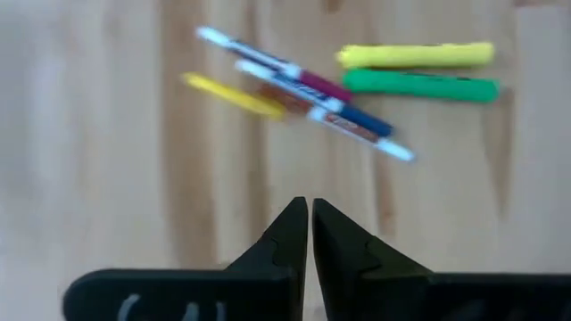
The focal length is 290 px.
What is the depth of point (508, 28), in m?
0.248
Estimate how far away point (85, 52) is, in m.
0.246
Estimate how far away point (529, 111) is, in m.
0.244
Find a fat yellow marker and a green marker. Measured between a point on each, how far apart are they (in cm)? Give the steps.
Fat yellow marker: at (444, 54), depth ≈ 23.0 cm
Green marker: at (363, 80), depth ≈ 23.2 cm
Gap in the image plane ≈ 6.9 cm
Depth gap = 23.2 - 23.0 = 0.2 cm
Distance = sqrt(gap in the image plane^2 + depth gap^2) = sqrt(6.9^2 + 0.2^2) = 6.9 cm
